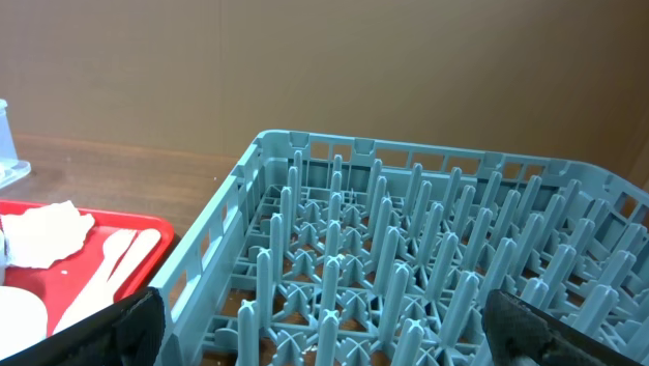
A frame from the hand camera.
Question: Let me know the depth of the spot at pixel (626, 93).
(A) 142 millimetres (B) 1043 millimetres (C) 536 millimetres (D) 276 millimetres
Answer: C

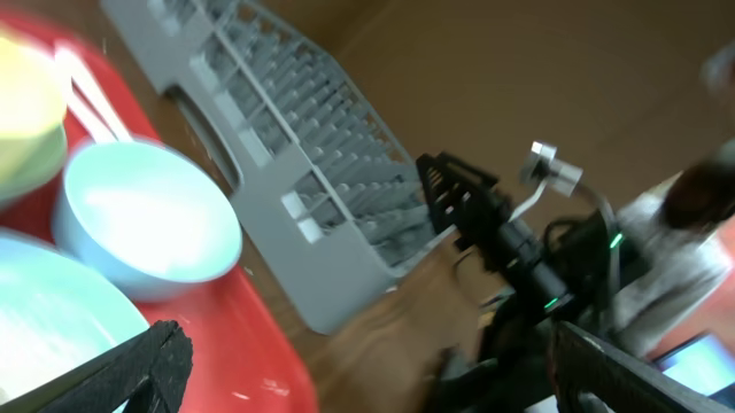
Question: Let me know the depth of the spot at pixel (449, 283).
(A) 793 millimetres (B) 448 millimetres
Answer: A

